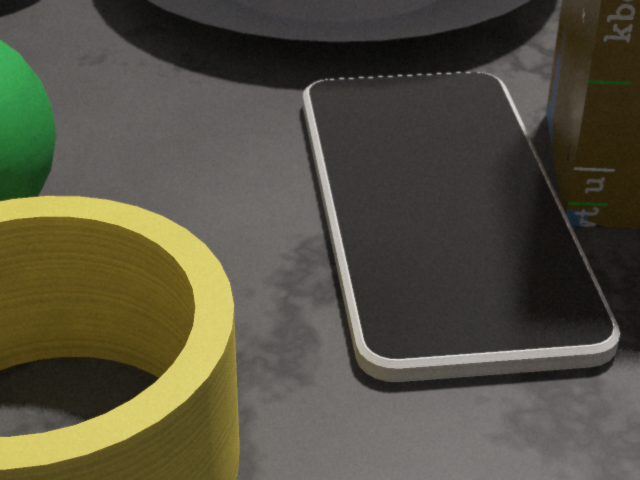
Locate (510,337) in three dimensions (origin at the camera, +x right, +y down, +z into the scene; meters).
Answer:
(0.052, 0.027, 0.338)

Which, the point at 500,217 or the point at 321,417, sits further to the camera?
the point at 500,217

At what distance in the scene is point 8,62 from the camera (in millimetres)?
356

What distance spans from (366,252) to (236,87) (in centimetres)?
11.8

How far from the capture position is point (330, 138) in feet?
1.367

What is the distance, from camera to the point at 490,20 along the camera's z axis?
50.3 cm

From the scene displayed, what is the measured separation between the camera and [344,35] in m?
0.456

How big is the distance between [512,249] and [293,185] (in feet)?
0.261

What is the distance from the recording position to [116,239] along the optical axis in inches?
12.35

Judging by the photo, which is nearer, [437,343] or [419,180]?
[437,343]

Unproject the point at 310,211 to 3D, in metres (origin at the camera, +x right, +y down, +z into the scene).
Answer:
(-0.003, -0.009, 0.398)

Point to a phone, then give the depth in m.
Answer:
(449,232), 0.376 m

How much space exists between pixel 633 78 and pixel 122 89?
19.0 centimetres

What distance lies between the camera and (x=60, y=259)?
32.1cm

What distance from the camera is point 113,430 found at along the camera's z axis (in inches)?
10.03

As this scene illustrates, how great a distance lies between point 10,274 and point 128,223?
3.6 centimetres

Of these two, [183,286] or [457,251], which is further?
[457,251]

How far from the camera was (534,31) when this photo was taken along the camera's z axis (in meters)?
0.496
